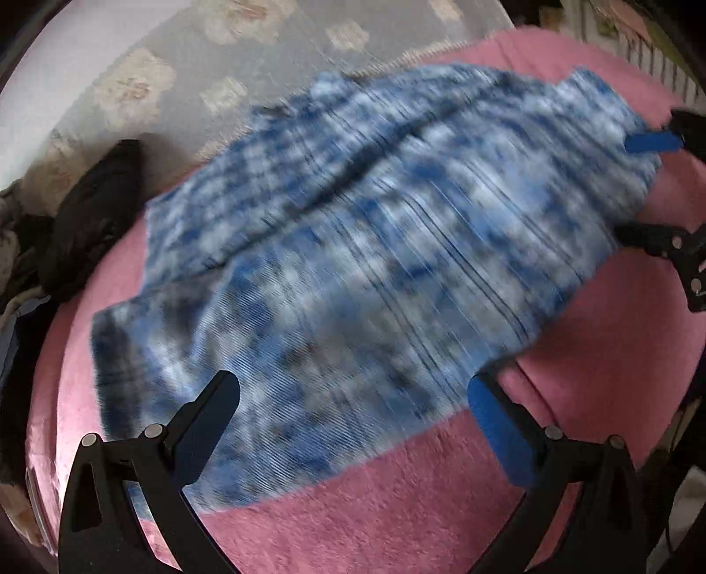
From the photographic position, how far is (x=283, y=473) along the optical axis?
0.349 ft

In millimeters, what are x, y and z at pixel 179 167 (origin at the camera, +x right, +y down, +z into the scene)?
(-328, -244, 405)

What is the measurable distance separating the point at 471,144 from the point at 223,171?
0.888ft

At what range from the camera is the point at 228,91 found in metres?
0.381

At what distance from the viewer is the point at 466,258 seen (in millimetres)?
152

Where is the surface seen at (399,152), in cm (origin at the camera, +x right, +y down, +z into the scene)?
(4.0, -11.9, 20.6)

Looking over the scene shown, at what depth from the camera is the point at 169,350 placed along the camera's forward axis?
0.498ft

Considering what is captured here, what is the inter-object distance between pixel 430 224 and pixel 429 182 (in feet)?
0.121

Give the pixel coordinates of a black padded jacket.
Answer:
(92,220)

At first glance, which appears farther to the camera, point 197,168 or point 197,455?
point 197,168

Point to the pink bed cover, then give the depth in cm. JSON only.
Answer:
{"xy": [396, 522], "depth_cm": 9.4}

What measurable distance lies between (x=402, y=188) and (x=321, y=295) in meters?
0.102

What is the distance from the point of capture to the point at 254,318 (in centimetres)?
16.1

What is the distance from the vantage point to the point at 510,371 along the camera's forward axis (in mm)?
115

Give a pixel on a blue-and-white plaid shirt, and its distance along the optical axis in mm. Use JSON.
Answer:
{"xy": [354, 247], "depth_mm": 184}

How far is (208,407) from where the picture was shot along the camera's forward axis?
80 mm

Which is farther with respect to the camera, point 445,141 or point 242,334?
point 445,141

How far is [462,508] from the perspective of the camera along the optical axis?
91 millimetres

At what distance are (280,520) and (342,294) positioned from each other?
13.5 centimetres

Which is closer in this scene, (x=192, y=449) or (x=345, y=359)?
(x=192, y=449)
